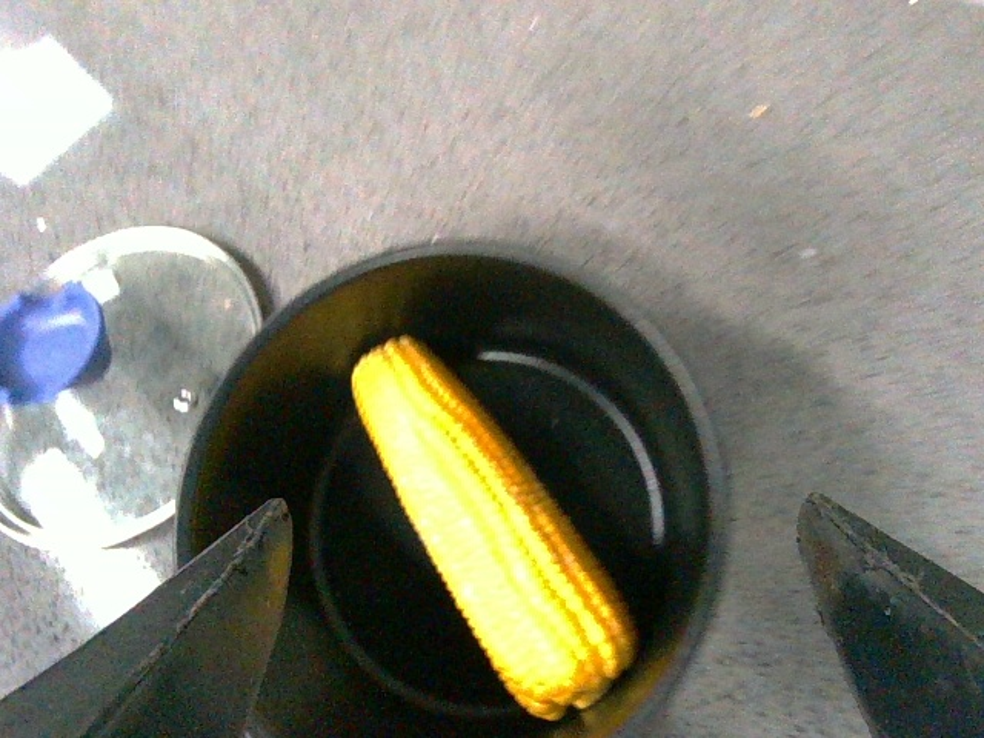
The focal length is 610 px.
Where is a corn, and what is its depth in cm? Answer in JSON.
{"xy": [541, 606], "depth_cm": 19.5}
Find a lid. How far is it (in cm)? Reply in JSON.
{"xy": [97, 480], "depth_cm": 29.0}
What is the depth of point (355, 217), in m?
0.324
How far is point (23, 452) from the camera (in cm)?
30.1
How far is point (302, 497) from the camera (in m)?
0.259
